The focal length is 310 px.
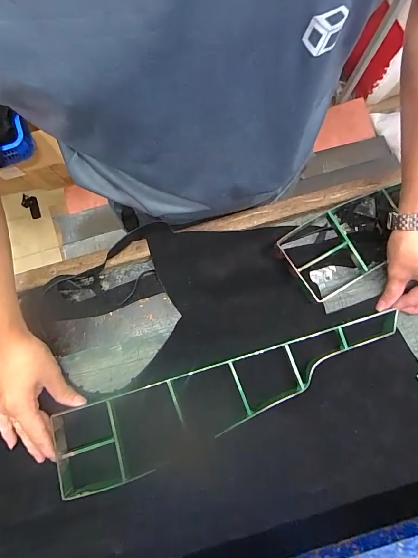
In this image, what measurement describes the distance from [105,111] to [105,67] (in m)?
0.035

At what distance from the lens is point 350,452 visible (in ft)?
1.409

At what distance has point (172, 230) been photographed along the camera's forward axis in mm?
468

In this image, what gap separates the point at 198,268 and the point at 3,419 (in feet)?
1.112

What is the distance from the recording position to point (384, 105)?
5.175 ft

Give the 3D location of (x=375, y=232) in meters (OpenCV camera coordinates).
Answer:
(0.264, -0.074, 0.495)

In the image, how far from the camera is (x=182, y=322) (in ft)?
1.527

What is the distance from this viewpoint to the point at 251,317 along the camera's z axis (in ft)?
1.527

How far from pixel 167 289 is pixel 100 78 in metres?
0.317

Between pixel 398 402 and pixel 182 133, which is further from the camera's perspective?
pixel 398 402

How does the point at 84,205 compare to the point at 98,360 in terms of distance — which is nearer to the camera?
the point at 98,360

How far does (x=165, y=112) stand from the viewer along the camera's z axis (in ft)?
0.743

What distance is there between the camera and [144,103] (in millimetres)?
213

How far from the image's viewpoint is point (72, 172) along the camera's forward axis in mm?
392

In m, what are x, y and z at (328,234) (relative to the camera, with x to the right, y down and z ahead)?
(0.190, -0.071, 0.496)

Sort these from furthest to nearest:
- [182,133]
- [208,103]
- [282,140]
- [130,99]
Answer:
[282,140]
[182,133]
[208,103]
[130,99]

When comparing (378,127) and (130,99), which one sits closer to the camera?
(130,99)

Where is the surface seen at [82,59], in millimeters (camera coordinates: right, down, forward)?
(-70, -122, 174)

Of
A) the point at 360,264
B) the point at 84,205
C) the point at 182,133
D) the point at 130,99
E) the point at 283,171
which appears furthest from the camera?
the point at 84,205

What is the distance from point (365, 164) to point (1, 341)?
1754mm

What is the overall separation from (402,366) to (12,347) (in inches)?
20.75

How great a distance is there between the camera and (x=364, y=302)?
45.9 centimetres

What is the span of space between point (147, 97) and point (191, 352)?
0.334 m
